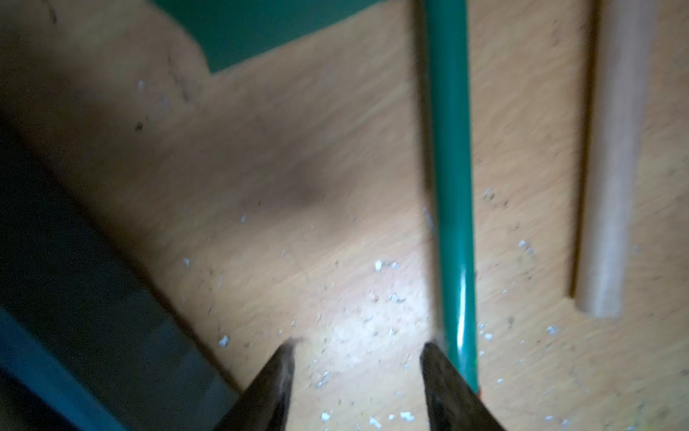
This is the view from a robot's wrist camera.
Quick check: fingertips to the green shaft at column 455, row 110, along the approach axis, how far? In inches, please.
about 2.6 inches
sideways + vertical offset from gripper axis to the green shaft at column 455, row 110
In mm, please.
52 millimetres to the right / 78 millimetres up
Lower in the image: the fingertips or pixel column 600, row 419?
pixel column 600, row 419
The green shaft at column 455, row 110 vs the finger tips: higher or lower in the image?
higher
